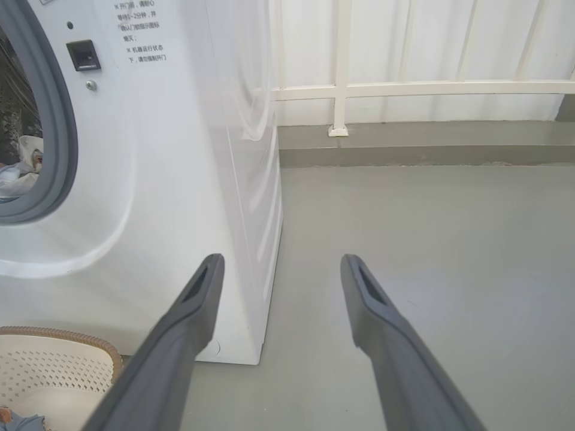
Check whether the distance from the camera to the surface at <79, 221> is below 0.1 meters.
A) No B) Yes
A)
Verify: the surface at <306, 342> has smaller depth from the camera than the surface at <136, 49>.
A) No B) Yes
A)
I'd like the distance from the camera to the surface at <185, 222>.
A) 0.275 meters B) 0.593 meters C) 1.278 meters
A)
